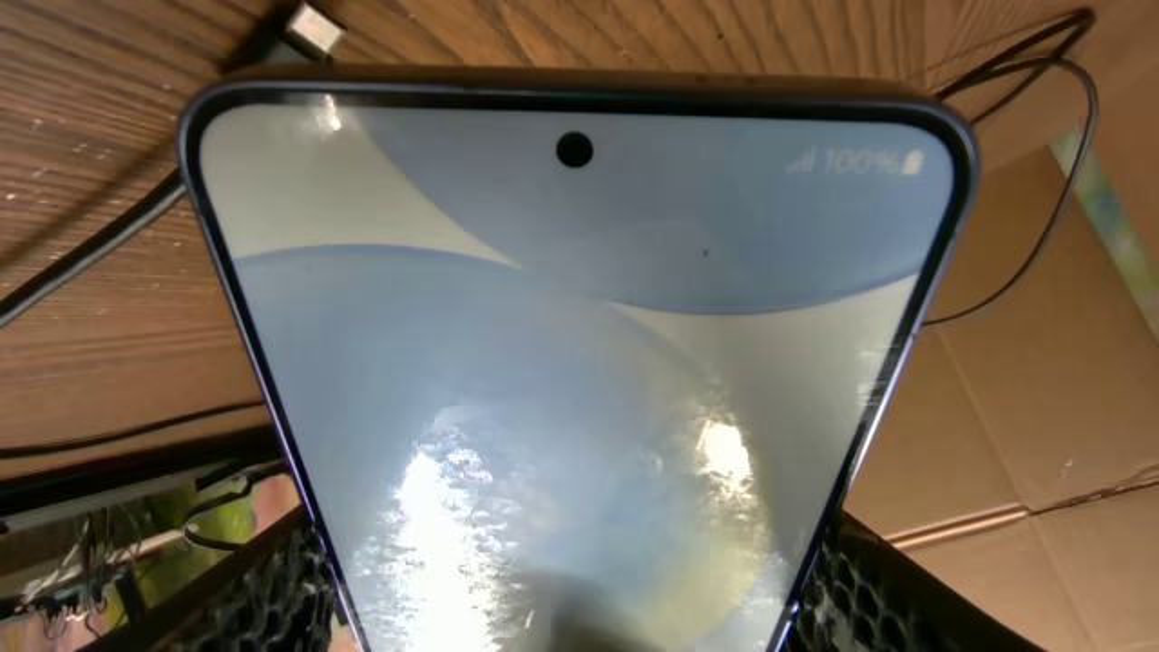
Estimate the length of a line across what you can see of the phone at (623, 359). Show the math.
True span ≈ 7.4 cm
Edges: (252, 359), (902, 359)
Apparent span = 902 - 252 = 650 px
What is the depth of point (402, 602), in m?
0.088
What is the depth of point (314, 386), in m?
0.069
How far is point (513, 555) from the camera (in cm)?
8.2
